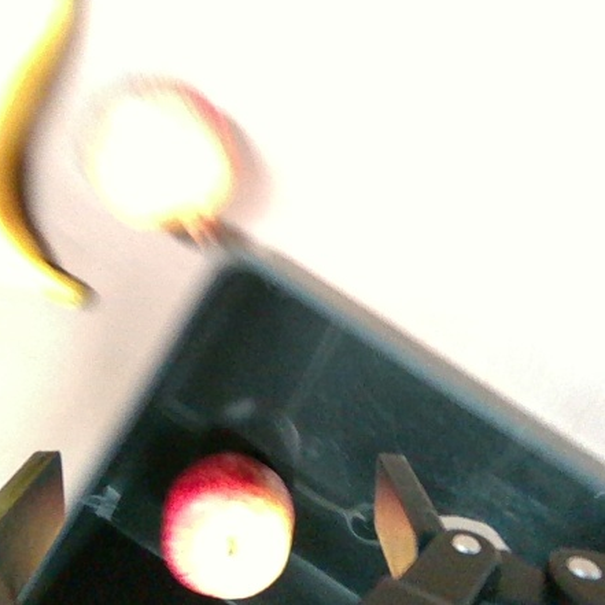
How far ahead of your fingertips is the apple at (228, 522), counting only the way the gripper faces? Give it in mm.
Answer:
117 mm
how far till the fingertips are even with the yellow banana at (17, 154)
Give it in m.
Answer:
0.169 m
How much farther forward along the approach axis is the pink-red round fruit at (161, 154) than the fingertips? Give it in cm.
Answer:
8.8 cm
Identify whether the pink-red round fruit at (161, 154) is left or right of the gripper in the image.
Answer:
left
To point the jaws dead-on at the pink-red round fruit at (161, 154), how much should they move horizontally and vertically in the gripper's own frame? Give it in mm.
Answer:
left by 31 mm, up by 113 mm
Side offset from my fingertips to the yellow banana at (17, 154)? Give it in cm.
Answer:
left by 13.3 cm
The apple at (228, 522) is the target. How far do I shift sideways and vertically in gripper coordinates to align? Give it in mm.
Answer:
left by 3 mm, down by 79 mm
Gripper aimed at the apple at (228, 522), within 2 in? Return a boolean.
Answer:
false
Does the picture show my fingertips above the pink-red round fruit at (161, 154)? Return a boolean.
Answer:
false
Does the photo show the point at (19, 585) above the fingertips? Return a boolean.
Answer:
false
